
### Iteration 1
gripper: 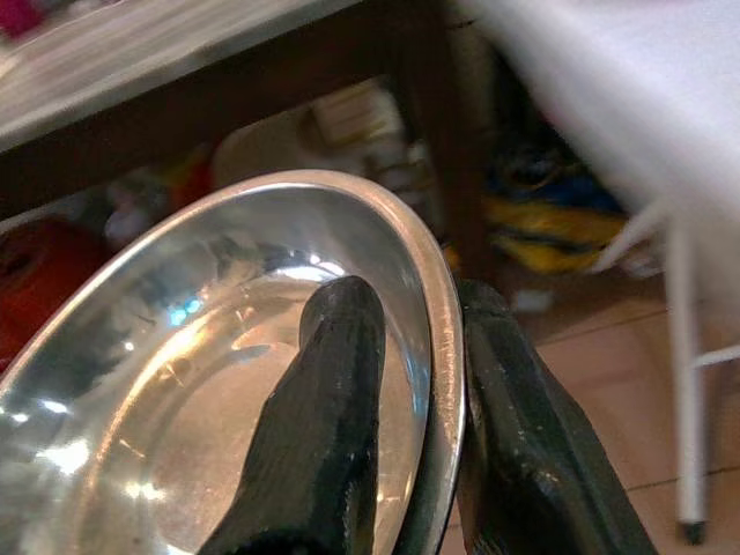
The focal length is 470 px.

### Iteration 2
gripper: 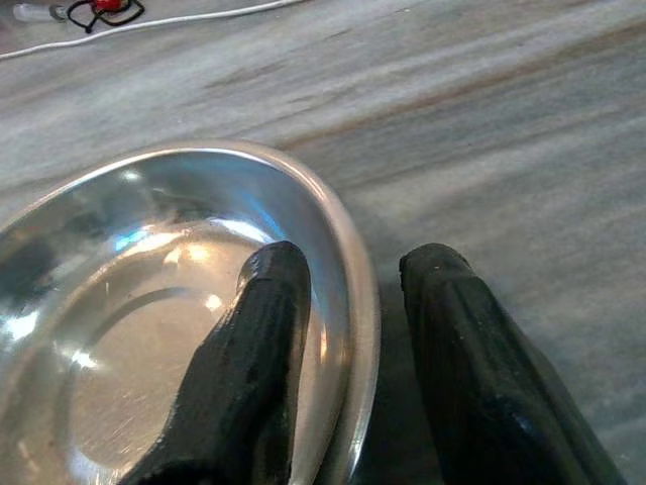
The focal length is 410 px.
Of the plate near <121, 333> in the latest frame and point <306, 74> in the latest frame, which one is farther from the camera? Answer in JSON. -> {"value": "point <306, 74> in the latest frame"}
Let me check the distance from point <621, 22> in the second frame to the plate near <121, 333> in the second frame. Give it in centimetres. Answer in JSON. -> {"value_cm": 21.9}
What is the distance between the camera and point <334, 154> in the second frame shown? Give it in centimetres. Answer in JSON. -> {"value_cm": 14.2}
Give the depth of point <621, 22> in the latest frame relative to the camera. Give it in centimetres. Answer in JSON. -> {"value_cm": 15.5}
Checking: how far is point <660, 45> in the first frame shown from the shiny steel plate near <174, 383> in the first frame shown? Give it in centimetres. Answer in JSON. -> {"value_cm": 21.7}
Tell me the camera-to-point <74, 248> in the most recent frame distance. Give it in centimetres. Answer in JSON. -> {"value_cm": 16.1}
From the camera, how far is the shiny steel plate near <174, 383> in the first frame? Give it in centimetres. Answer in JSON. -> {"value_cm": 16.7}
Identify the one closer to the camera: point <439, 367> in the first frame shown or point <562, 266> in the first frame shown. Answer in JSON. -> {"value": "point <439, 367> in the first frame shown"}
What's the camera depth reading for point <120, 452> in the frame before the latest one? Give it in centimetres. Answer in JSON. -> {"value_cm": 15.8}
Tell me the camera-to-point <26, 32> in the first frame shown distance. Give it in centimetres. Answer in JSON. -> {"value_cm": 87.3}
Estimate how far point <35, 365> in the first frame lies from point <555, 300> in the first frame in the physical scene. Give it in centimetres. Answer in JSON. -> {"value_cm": 89.7}
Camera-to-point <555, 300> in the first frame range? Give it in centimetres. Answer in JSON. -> {"value_cm": 91.9}
